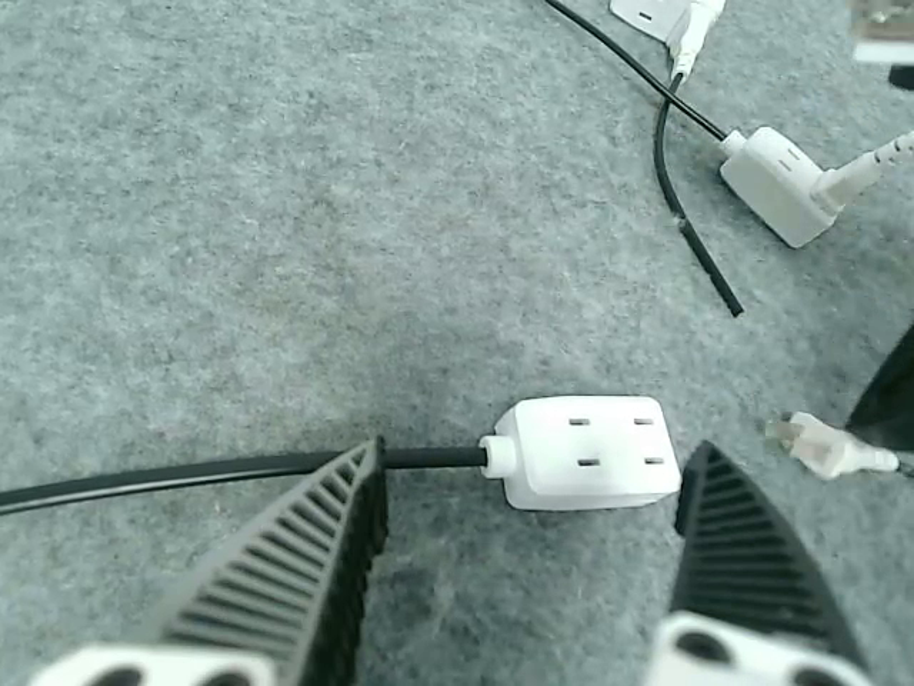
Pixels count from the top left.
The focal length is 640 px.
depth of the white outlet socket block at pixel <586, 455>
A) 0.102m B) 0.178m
B)
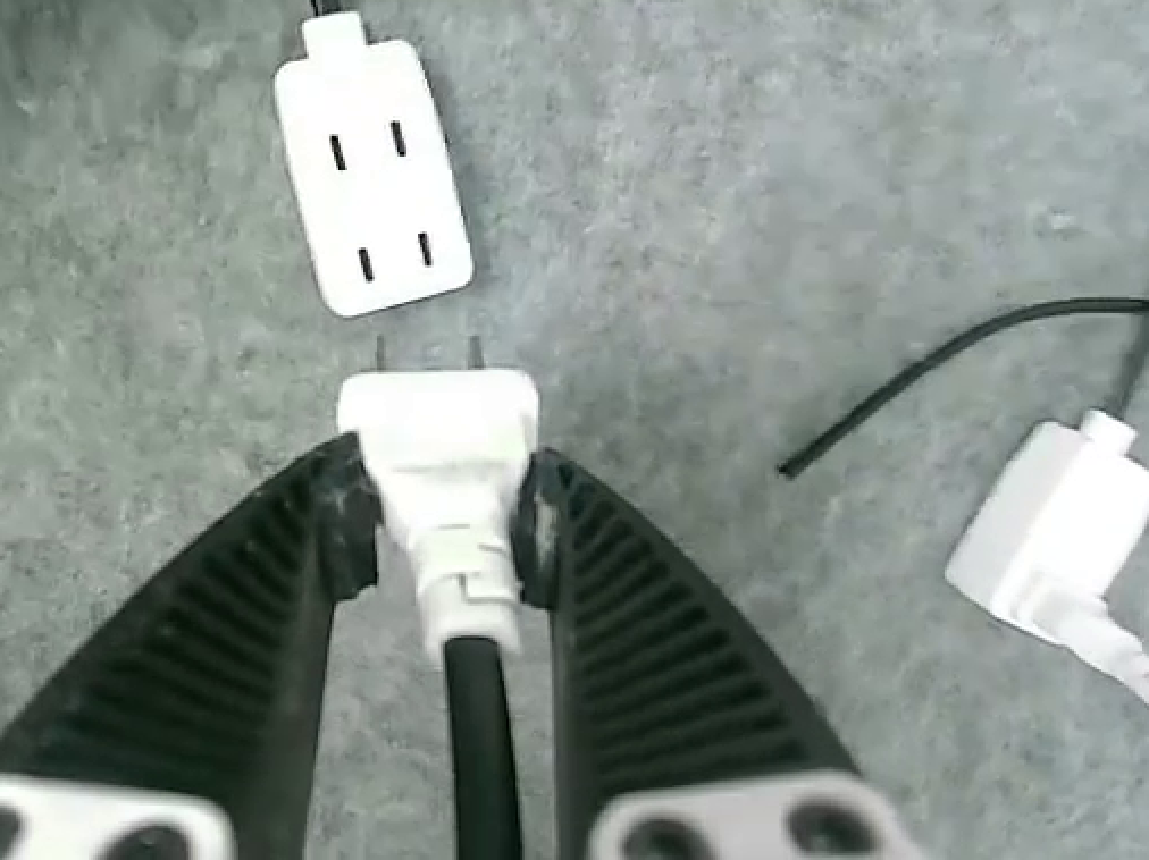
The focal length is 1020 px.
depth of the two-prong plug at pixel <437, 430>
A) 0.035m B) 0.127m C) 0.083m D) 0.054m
B)
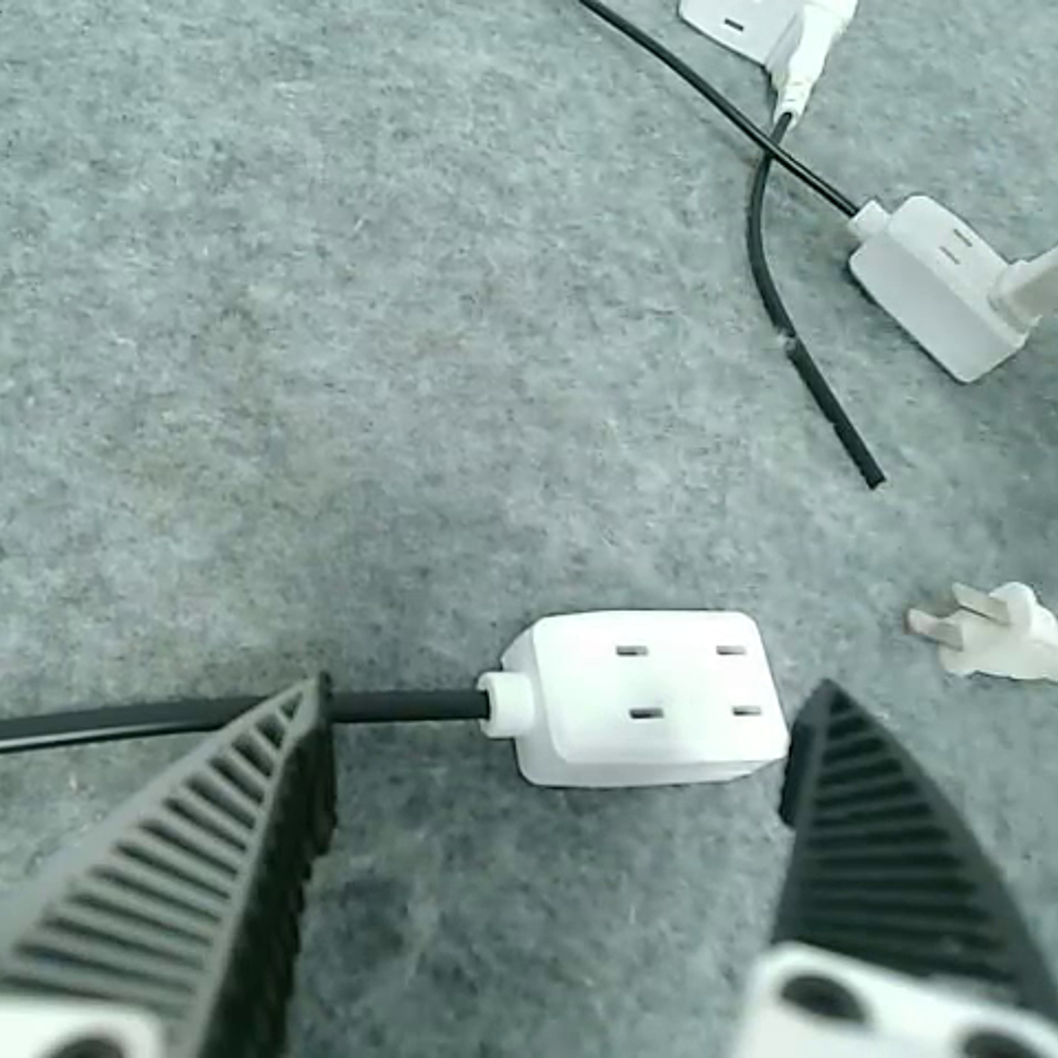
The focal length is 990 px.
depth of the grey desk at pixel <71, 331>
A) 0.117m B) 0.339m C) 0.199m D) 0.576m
C)
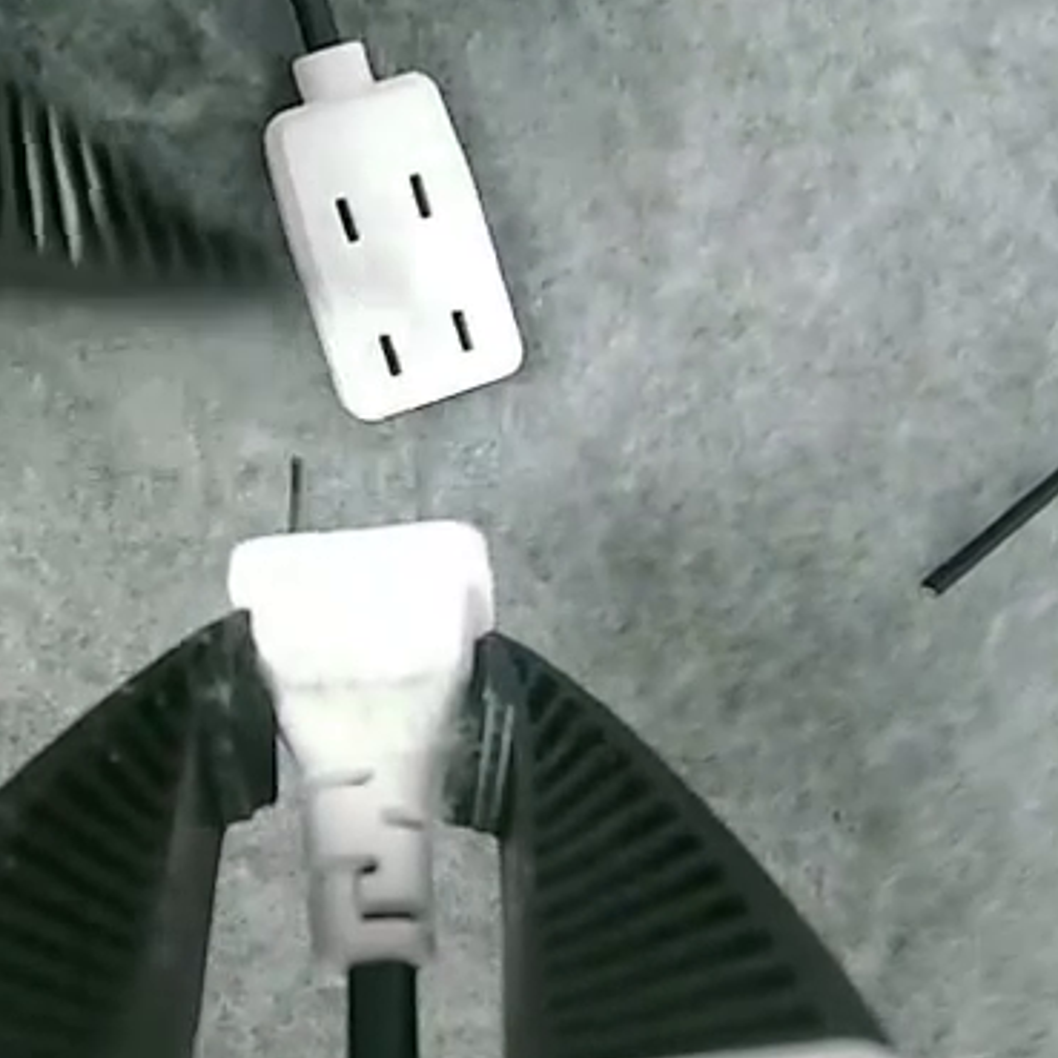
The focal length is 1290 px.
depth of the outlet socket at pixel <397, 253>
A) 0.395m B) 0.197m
B)
